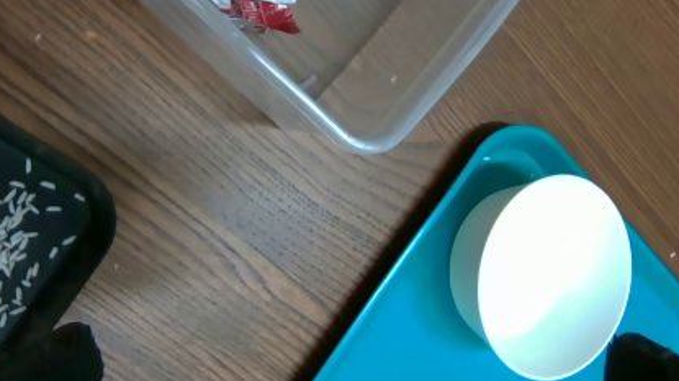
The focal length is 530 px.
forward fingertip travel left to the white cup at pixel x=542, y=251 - 214 mm
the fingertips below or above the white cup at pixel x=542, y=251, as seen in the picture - Below
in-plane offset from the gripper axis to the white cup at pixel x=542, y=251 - Right: 122 mm, down: 129 mm
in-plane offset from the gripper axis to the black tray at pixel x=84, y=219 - Left: 122 mm, down: 56 mm
